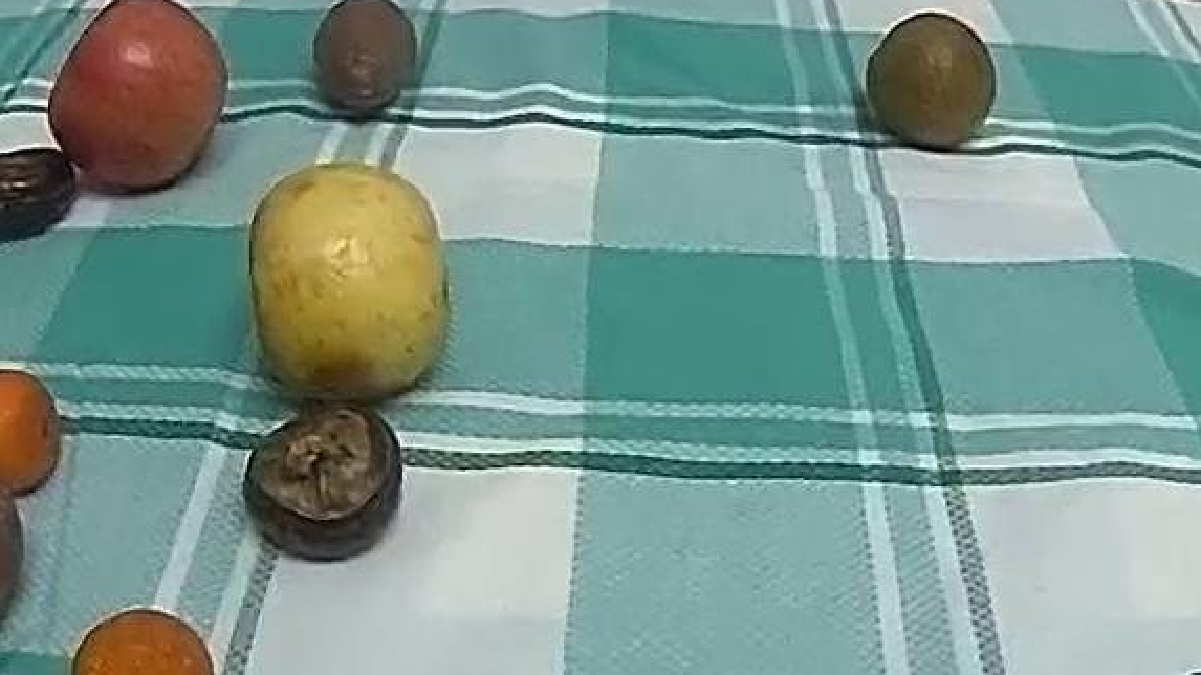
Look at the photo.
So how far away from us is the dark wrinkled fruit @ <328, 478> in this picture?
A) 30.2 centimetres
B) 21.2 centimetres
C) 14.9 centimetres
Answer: A
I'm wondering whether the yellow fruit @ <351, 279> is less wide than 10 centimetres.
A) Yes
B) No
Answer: A
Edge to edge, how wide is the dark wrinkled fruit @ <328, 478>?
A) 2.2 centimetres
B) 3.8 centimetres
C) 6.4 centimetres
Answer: B
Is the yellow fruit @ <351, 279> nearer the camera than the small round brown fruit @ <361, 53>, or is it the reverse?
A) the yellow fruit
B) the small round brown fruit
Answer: A
